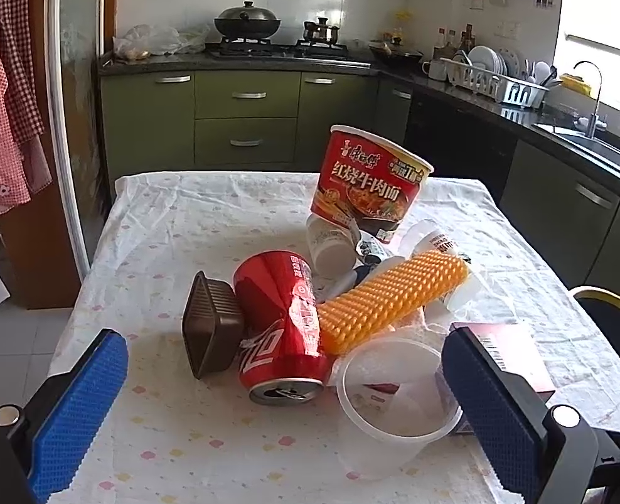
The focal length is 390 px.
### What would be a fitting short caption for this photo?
Clutter on a kitchen table

### Can you estimate how far the floral-cloth table at x=219, y=499 is from the point at x=69, y=152? Answer in a sentence.
The distance of the point at x=69, y=152 from the floral-cloth table at x=219, y=499 is about 111.3 cm.

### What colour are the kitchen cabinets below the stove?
Olive green

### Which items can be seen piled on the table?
A noodle cup, a crushed drink can, a brown tray, an orange textured object, a clear plastic tub, a pinkish box and some white containers.

### The floral-cloth table at x=219, y=499 and the point at x=597, y=157: which of them is farther from the lens? Answer in a sentence.
In terms of distance to the camera, between the floral-cloth table at x=219, y=499 and the point at x=597, y=157 the larger belongs to the point at x=597, y=157.

### Tell me how far into the scene the point at x=339, y=358 sits, measured from the camera. Answer in a sentence.
The point at x=339, y=358 sits 26.2 cm from the camera.

